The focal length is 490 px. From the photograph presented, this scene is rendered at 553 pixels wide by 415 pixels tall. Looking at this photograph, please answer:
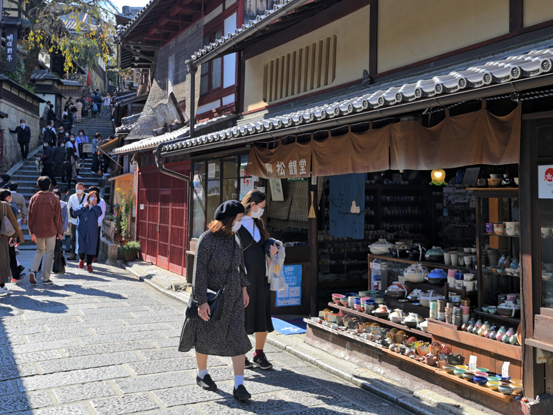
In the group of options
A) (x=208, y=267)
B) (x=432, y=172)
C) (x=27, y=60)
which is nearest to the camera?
(x=208, y=267)

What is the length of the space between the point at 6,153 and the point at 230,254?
86.8 ft

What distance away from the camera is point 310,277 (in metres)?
9.45

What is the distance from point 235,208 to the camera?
18.1ft

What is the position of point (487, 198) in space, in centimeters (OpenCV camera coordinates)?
(275, -12, 640)

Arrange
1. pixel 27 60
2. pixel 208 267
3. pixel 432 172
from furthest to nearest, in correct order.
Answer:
pixel 27 60 → pixel 432 172 → pixel 208 267

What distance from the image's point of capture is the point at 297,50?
33.2 feet

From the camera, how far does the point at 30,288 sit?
1150 centimetres

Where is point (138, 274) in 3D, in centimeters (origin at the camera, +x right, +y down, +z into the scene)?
(-411, 198, 1461)

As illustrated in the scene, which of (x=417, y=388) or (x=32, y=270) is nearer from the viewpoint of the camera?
(x=417, y=388)

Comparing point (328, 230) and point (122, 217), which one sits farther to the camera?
point (122, 217)

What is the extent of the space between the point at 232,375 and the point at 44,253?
7452 millimetres

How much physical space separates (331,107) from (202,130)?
6719mm

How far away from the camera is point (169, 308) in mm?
10334

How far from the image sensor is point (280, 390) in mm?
5840

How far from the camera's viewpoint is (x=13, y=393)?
5.43 metres

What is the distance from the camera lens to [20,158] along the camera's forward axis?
29787 mm

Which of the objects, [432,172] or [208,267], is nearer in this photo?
[208,267]

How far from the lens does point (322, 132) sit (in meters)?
8.31

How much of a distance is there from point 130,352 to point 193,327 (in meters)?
2.03

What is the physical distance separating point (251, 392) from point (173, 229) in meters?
10.0

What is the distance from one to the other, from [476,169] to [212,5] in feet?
28.6

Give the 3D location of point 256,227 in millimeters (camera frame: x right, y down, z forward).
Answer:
(-263, 263, 6453)
